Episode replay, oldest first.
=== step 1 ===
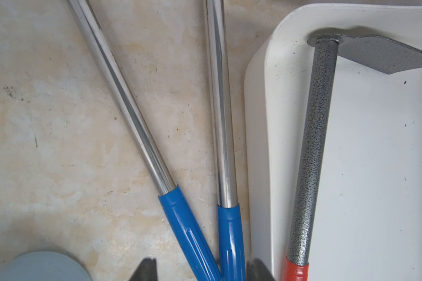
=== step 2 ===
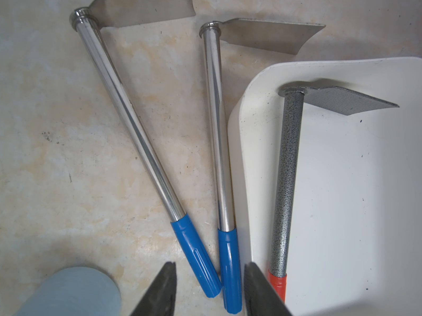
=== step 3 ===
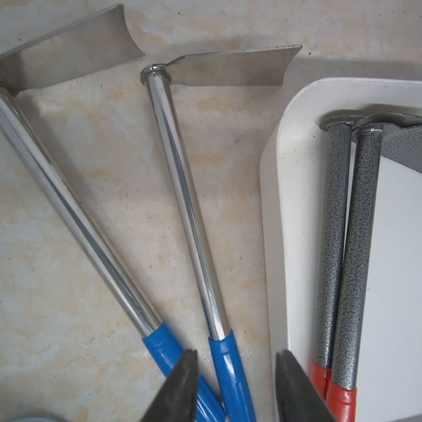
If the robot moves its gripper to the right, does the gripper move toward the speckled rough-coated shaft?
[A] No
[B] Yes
B
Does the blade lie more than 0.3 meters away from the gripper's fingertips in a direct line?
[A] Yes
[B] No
B
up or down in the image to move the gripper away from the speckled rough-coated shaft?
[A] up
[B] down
B
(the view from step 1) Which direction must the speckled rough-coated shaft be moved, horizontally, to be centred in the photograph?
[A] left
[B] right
A
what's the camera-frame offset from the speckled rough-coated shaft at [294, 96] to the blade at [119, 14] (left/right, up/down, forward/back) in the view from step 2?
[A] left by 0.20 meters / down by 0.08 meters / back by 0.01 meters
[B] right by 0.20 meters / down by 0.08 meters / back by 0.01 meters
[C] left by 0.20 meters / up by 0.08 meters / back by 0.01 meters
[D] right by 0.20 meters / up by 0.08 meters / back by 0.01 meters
C
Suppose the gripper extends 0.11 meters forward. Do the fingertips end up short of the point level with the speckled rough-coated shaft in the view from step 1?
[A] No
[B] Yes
B
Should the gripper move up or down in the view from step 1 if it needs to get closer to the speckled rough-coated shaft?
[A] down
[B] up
B
